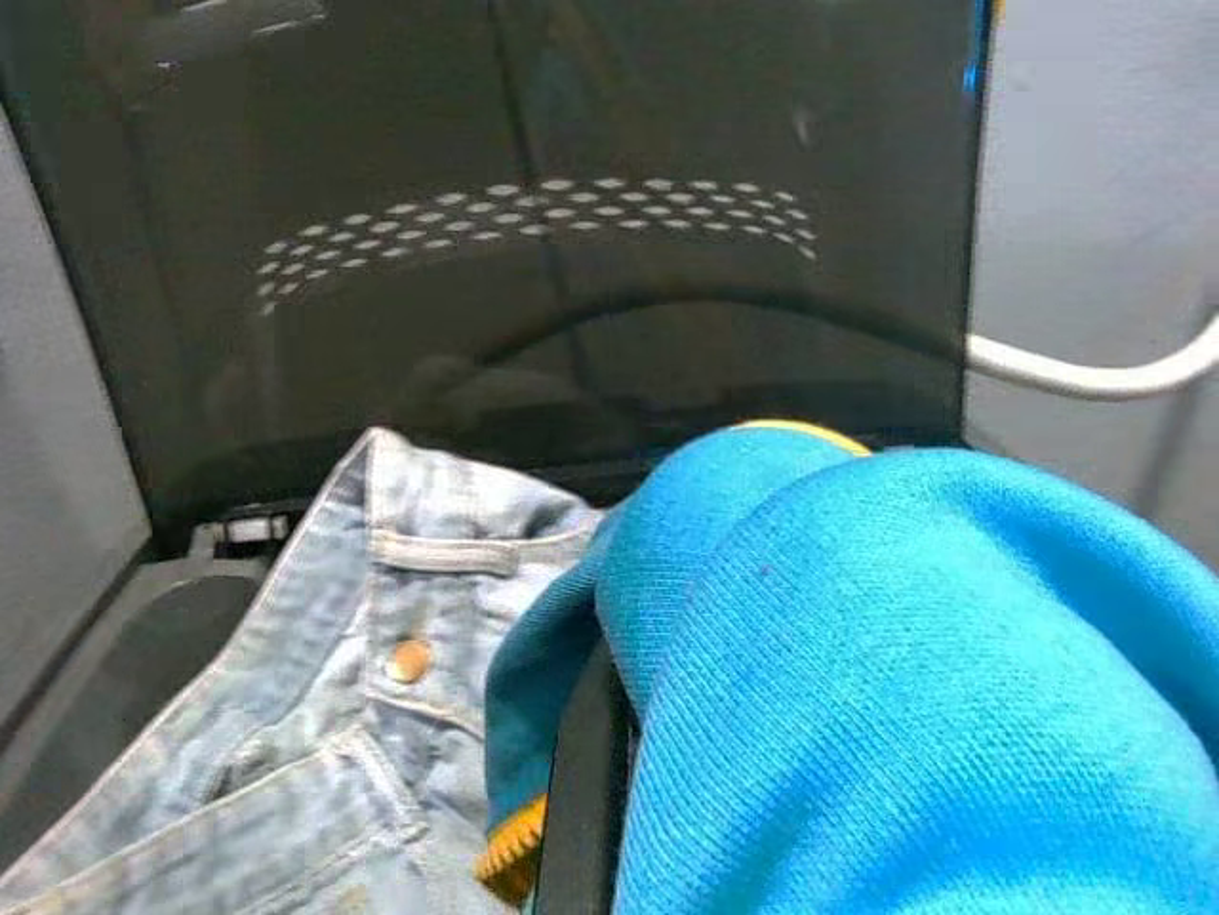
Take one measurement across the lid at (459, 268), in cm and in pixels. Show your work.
Physical size ≈ 41.7 cm
Endpoints: (69, 268), (968, 268)
Size in pixels = 968 − 69 = 899 px
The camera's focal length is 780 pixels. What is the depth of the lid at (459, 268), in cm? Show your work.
Depth = focal length × physical size / size in pixels = 780 × 41.7 / 899 = 36.2 cm
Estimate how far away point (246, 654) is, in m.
0.340
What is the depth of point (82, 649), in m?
0.318
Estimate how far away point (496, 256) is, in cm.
36.7
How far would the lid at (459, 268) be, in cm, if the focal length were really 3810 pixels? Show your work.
Depth = focal length × physical size / size in pixels = 3810 × 41.7 / 899 = 176.7 cm
